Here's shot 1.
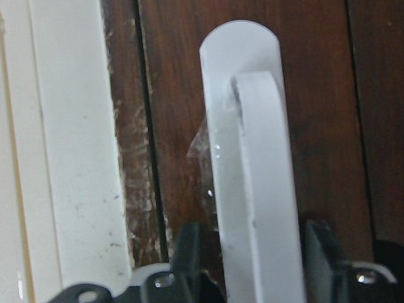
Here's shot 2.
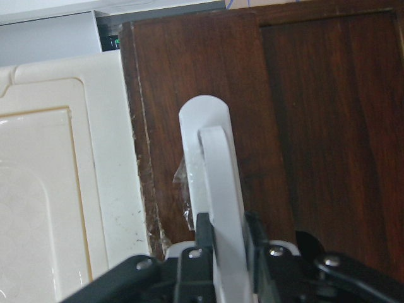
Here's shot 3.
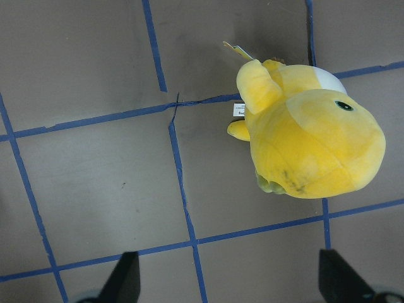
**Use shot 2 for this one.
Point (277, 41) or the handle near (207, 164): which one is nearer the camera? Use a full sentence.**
Looking at point (277, 41) and the handle near (207, 164), the camera sits closer to the handle near (207, 164).

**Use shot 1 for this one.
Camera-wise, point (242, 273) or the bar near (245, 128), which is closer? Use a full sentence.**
Of the bar near (245, 128) and point (242, 273), the one nearer the lens is the bar near (245, 128).

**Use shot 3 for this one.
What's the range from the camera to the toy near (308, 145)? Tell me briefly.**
The toy near (308, 145) sits 25.9 centimeters from the camera.

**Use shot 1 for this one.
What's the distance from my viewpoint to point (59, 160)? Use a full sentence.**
The estimated depth of point (59, 160) from the camera is 16.2 centimeters.

